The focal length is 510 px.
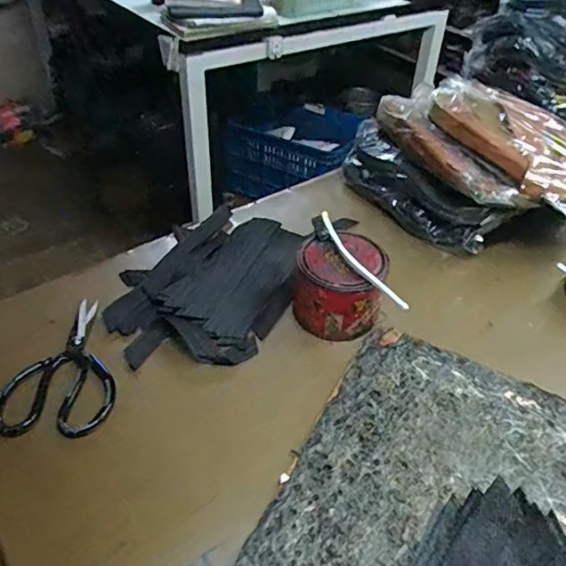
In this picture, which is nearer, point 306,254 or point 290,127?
point 306,254

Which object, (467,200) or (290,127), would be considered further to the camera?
(290,127)

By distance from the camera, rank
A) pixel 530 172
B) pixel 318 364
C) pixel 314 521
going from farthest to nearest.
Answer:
pixel 530 172 > pixel 318 364 > pixel 314 521

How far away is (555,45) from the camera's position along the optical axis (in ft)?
2.593

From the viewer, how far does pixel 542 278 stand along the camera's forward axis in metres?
0.714

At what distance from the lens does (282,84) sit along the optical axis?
2.211 metres

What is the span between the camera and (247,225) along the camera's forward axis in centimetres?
75.2

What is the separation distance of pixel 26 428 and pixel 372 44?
6.934 ft

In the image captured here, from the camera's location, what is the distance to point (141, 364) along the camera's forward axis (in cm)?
58.3

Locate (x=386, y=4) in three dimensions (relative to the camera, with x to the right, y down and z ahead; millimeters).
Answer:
(335, -901, 1684)

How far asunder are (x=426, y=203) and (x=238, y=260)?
285 millimetres

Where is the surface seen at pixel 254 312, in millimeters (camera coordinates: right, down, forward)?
(-35, 37, 631)

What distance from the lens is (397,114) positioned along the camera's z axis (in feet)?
2.566

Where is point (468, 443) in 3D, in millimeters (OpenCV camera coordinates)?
(184, 159, 509)

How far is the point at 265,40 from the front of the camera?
56.14 inches

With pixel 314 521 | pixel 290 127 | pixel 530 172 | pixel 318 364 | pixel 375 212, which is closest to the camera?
pixel 314 521

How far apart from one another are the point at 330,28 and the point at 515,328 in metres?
1.283

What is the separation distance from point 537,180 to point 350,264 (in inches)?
11.35

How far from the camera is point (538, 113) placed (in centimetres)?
76.4

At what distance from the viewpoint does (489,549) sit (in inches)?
12.80

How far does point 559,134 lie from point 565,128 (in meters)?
0.024

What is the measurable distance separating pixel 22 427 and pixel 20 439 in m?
0.011

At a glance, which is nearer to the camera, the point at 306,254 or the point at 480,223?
the point at 306,254
